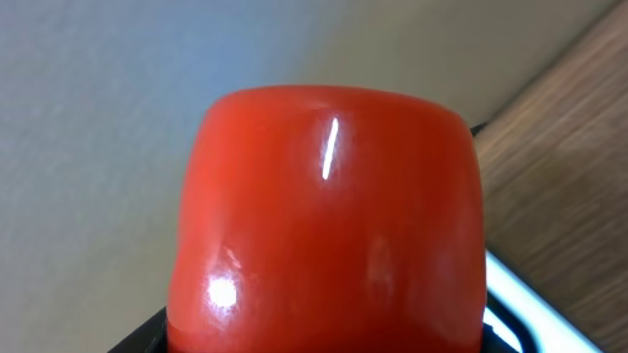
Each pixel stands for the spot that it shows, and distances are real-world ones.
A straight line from the spot at pixel (624,194) to the spot at pixel (161,137) would be 21.0 cm long.
The real-world distance between the spot at pixel (613,352) and the spot at pixel (503,259) is approximately 5.9 cm.
Along the camera's viewing axis, the spot at pixel (622,91) is 19.8 cm out.
Along the camera's viewing axis, the spot at pixel (583,268) is 18.5 cm out.
The photo places the spot at pixel (161,137) at a depth of 17.9 cm.
The distance from the camera to the spot at pixel (503,259) is 21.2 cm.
The distance from the camera to the spot at pixel (624,194) comes out to 18.3 cm.
The spot at pixel (65,248) sits 20.1 cm from the camera.
